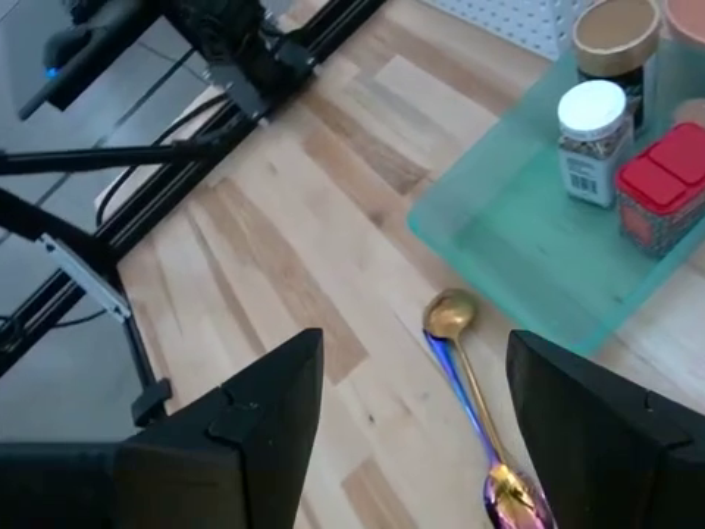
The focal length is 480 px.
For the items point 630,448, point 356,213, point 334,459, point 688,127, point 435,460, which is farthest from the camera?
point 356,213

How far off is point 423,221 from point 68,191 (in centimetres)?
279.0

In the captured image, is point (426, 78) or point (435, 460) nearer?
point (435, 460)

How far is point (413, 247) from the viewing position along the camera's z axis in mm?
490

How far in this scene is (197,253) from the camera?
0.65m

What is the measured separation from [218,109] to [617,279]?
0.63 meters

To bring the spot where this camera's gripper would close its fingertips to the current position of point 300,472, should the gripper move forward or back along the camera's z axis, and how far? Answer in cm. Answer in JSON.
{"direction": "back", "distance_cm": 2.0}

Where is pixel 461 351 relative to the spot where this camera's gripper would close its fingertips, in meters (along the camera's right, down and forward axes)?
(0.079, 0.056, 0.301)

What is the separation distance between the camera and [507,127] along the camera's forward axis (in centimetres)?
42.6

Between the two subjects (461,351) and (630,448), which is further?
(461,351)

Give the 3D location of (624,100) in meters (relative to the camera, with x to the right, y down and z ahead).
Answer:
(0.189, -0.114, 0.323)

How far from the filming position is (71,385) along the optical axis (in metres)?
1.99

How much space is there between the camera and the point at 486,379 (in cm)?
39.9

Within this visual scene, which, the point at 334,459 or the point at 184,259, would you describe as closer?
the point at 334,459

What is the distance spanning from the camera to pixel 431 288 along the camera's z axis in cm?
46.1

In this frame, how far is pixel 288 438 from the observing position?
0.258 ft

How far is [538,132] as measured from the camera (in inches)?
17.81

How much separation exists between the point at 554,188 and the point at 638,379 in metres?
0.18

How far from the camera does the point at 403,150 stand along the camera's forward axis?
0.55 meters

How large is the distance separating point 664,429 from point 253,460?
55mm

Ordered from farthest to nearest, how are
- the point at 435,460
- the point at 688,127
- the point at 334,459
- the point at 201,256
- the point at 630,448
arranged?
the point at 201,256
the point at 334,459
the point at 435,460
the point at 688,127
the point at 630,448

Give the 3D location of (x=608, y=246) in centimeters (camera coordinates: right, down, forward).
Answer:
(21.7, -1.6, 39.5)

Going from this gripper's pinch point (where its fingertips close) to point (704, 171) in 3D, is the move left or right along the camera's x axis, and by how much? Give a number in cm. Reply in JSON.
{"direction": "right", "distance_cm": 21.5}

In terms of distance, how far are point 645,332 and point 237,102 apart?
59.4 centimetres

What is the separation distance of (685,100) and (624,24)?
0.10 metres

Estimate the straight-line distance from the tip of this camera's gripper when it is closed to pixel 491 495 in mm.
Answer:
298

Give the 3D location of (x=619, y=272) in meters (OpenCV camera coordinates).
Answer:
(0.219, 0.007, 0.383)
